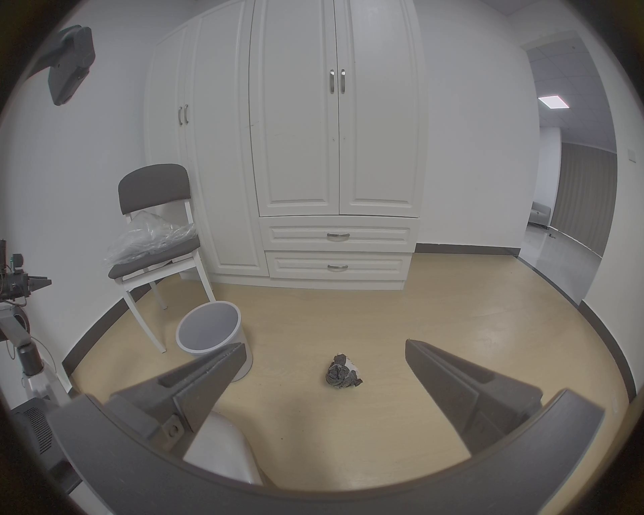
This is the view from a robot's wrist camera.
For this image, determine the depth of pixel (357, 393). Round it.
49 centimeters.

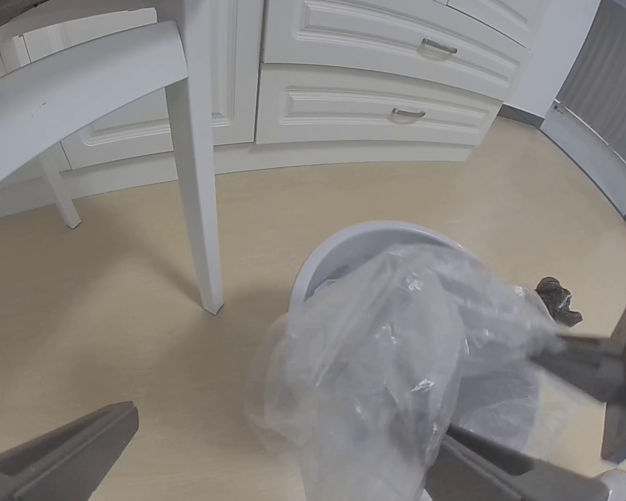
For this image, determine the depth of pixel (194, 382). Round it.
34 centimeters.

